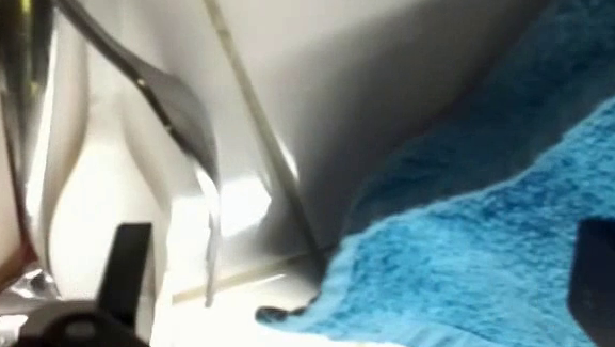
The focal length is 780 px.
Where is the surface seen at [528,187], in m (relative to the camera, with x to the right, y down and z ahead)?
(0.056, 0.003, 0.208)

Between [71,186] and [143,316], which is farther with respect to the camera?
[71,186]

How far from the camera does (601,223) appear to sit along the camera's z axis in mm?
158

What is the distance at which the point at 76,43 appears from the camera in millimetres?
185

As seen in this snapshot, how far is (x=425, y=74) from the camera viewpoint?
20.0cm

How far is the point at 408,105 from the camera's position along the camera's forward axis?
0.205 meters

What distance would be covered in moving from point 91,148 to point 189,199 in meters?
0.030

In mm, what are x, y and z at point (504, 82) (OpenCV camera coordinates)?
(47, -22, 196)

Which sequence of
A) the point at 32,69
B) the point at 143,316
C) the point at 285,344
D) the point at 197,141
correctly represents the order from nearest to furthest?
the point at 143,316 < the point at 32,69 < the point at 197,141 < the point at 285,344

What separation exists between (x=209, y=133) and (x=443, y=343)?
3.80 inches

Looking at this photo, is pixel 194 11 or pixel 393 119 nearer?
pixel 194 11

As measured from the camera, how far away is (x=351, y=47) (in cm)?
19.4

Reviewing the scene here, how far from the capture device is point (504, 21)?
194mm

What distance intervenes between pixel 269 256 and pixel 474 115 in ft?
0.233

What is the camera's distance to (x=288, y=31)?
0.625ft

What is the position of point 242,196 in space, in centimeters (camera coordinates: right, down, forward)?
(-1.8, 0.6, 21.6)

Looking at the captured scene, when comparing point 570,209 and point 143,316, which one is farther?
point 570,209

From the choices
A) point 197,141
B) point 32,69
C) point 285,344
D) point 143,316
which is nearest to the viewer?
point 143,316

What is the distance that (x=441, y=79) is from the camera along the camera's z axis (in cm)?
20.1

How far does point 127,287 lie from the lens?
0.128 metres

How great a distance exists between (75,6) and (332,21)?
61 mm

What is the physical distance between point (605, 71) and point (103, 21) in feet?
0.378

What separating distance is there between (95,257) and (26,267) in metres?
0.020
